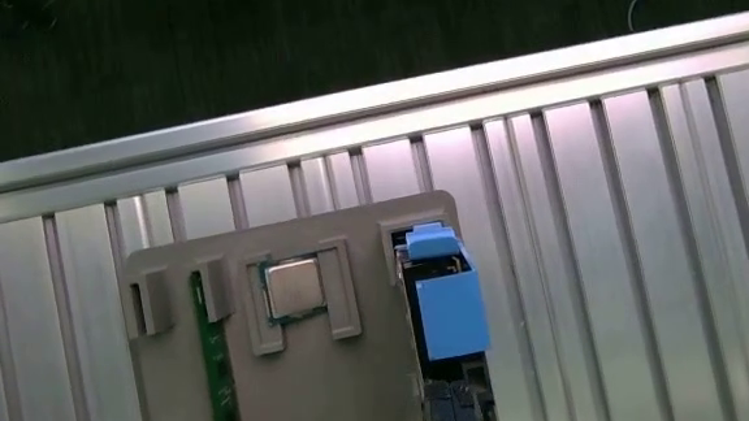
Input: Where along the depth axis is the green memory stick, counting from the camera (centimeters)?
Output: About 28.9 centimeters.
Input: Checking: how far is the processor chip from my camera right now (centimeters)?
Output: About 30.6 centimeters.
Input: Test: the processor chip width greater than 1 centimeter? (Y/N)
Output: Y.
